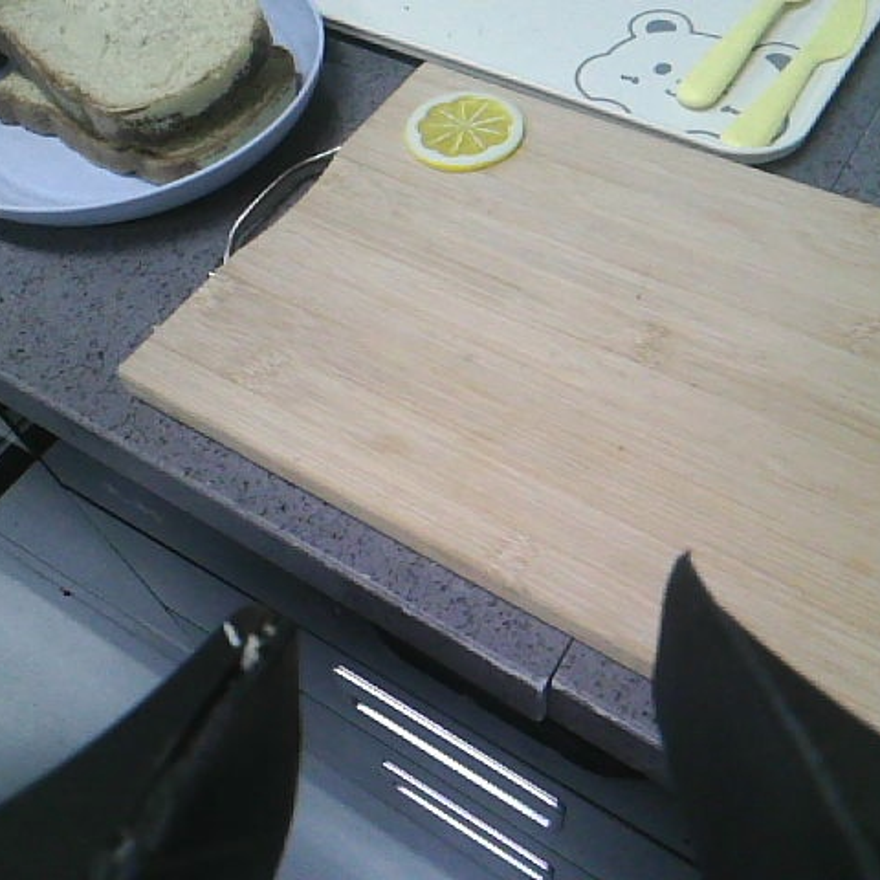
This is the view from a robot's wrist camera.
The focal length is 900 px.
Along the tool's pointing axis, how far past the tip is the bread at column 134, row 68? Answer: 14.2 in.
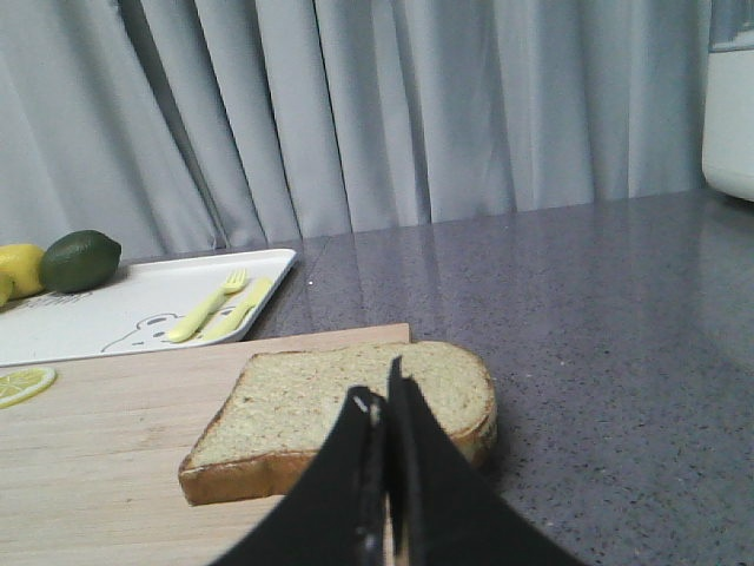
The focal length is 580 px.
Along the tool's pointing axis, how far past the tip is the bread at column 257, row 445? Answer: 4.7 in.
